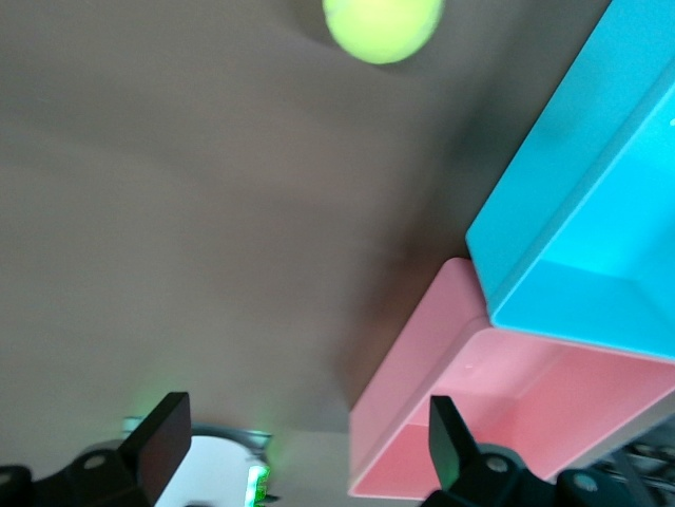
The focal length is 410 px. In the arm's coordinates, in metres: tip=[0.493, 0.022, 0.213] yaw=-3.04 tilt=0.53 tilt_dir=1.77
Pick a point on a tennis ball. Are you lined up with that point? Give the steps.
Tennis ball: pixel (381, 32)
Spot straight below the gripper: (308, 174)
Gap right in the image ≈ 0.045 m
Gap up in the image ≈ 0.110 m
Image right, in the arm's axes = (cos(yaw), sin(yaw)) = (cos(-3.04), sin(-3.04)) = (-0.995, -0.101)
Image up, in the arm's axes = (-sin(yaw), cos(yaw)) = (0.101, -0.995)
Move = gap right × image right + gap up × image up = 0.045 × (-0.995, -0.101) + 0.110 × (0.101, -0.995) = (-0.034, -0.114) m
Target = tip + move = (0.493, 0.022) + (-0.034, -0.114) = (0.459, -0.092) m
Distance to move = √((-0.034)² + (-0.114)²) = 0.119 m
Lined up (within 0.02 m)? 0.119 ≥ 0.02, so no
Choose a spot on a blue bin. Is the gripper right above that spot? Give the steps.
Blue bin: pixel (571, 240)
Spot straight below the gripper: (308, 174)
Gap right in the image ≈ 0.252 m
Gap up in the image ≈ -0.081 m
Image right, in the arm's axes = (cos(yaw), sin(yaw)) = (cos(-3.04), sin(-3.04)) = (-0.995, -0.101)
Image up, in the arm's axes = (-sin(yaw), cos(yaw)) = (0.101, -0.995)
Move = gap right × image right + gap up × image up = 0.252 × (-0.995, -0.101) + (-0.081) × (0.101, -0.995) = (-0.259, 0.055) m
Target = tip + move = (0.493, 0.022) + (-0.259, 0.055) = (0.234, 0.077) m
Distance to move = √((-0.259)² + 0.055²) = 0.265 m
Lined up (within 0.02 m)? 0.265 ≥ 0.02, so no
